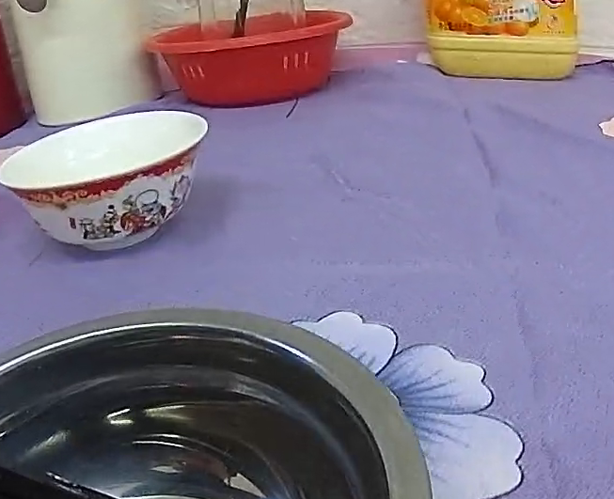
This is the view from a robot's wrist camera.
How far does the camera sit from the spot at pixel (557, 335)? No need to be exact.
0.25 m
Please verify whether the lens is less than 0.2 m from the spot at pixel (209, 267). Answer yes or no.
no
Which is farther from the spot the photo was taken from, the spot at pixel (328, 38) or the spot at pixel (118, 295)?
the spot at pixel (328, 38)
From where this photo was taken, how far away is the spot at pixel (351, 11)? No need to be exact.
0.71 m
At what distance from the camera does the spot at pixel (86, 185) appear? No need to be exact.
0.30 m
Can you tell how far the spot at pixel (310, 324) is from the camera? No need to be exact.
0.27 m
